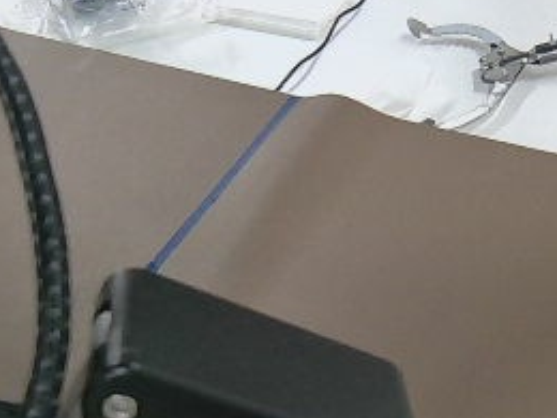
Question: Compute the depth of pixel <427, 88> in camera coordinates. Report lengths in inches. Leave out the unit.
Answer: 38.6

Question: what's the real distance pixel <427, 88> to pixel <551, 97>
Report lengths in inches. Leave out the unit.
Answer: 4.7

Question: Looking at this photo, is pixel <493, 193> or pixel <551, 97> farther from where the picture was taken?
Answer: pixel <551, 97>

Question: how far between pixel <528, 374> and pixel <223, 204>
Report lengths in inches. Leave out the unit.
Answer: 11.3

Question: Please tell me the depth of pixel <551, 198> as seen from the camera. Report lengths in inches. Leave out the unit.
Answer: 27.4

